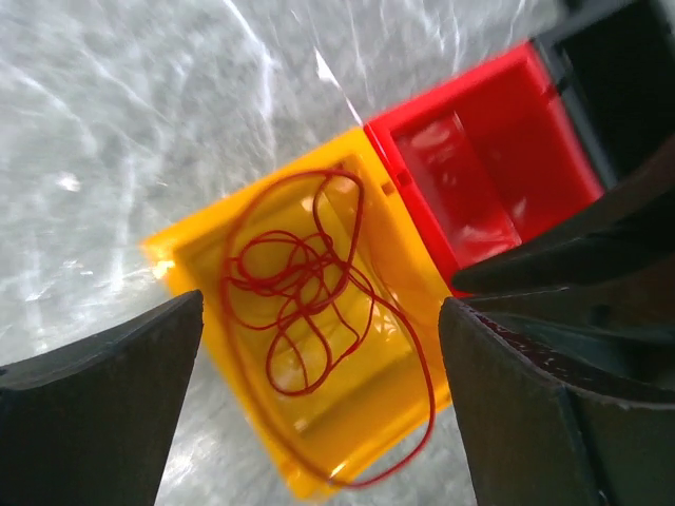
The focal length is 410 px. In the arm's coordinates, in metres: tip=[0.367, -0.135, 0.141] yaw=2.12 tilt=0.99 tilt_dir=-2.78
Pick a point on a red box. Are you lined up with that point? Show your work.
Red box: pixel (481, 153)
Where the gripper would land if lowered straight down: (275, 297)
Error right in the image ≈ 0.151 m
Error up in the image ≈ 0.108 m
Image right, in the arm's axes = (cos(yaw), sin(yaw)) = (cos(2.12), sin(2.12)) = (-0.522, 0.853)
Image up, in the arm's axes = (-sin(yaw), cos(yaw)) = (-0.853, -0.522)
Move = error right × image right + error up × image up = 0.151 × (-0.522, 0.853) + 0.108 × (-0.853, -0.522) = (-0.171, 0.072) m
Goal = tip + move = (0.367, -0.135) + (-0.171, 0.072) = (0.196, -0.063) m
Distance to move = √((-0.171)² + 0.072²) = 0.186 m
Lined up (within 0.02 m)? 0.186 ≥ 0.02, so no
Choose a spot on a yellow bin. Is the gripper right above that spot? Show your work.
Yellow bin: pixel (371, 401)
Where the gripper would land if lowered straight down: (275, 297)
Error right in the image ≈ 0.066 m
Error up in the image ≈ -0.068 m
Image right, in the arm's axes = (cos(yaw), sin(yaw)) = (cos(2.12), sin(2.12)) = (-0.522, 0.853)
Image up, in the arm's axes = (-sin(yaw), cos(yaw)) = (-0.853, -0.522)
Move = error right × image right + error up × image up = 0.066 × (-0.522, 0.853) + (-0.068) × (-0.853, -0.522) = (0.024, 0.092) m
Goal = tip + move = (0.367, -0.135) + (0.024, 0.092) = (0.391, -0.043) m
Distance to move = √(0.024² + 0.092²) = 0.095 m
Lined up (within 0.02 m)? 0.095 ≥ 0.02, so no
